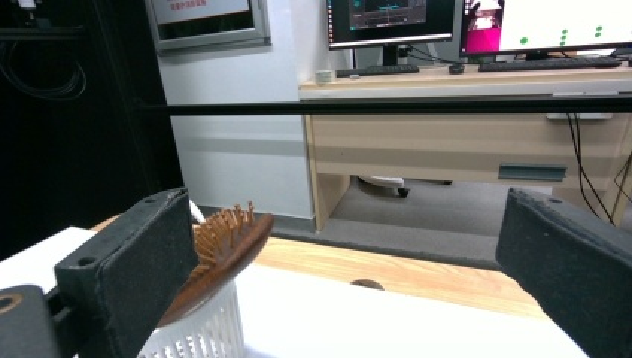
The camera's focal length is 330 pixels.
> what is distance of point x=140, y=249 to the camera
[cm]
Roughly 7.0 centimetres.
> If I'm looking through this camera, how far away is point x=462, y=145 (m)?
Approximately 1.273 metres.
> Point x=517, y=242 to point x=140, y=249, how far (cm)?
Best guess: 9.1 centimetres.
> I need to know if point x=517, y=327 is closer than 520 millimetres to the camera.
yes
